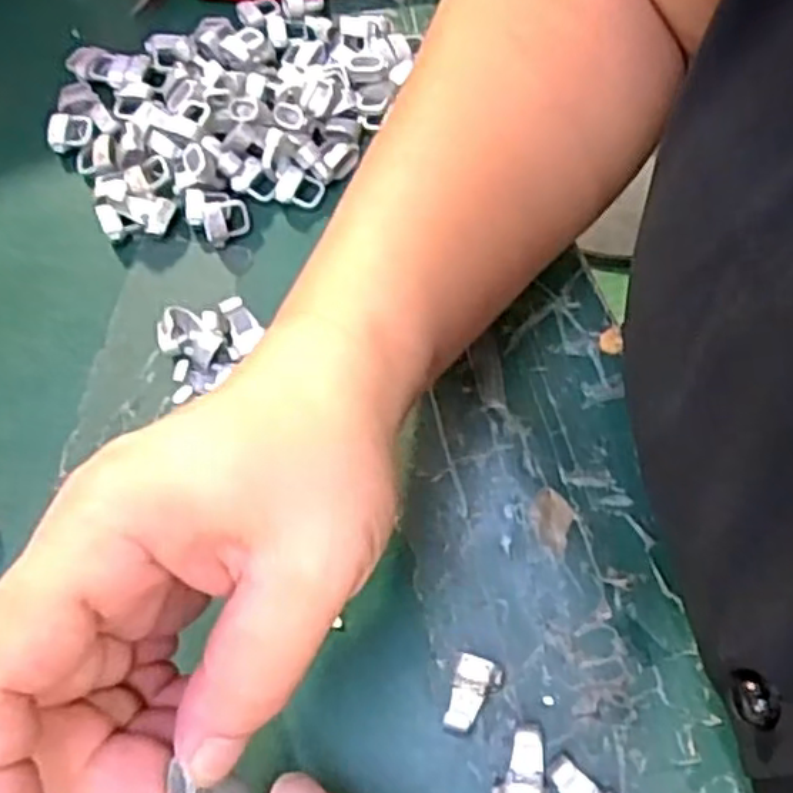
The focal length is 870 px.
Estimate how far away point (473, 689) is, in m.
0.26
